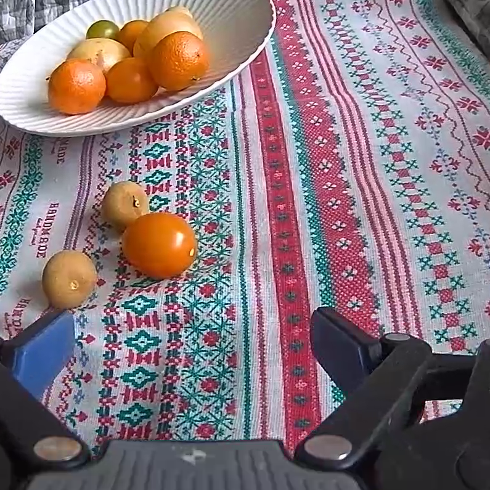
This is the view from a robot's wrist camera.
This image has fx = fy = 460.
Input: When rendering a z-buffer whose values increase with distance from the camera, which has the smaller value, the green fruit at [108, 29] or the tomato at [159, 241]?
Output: The tomato.
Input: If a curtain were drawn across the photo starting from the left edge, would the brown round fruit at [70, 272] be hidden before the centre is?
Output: Yes.
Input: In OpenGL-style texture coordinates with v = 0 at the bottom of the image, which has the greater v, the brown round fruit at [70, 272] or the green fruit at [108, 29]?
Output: The green fruit.
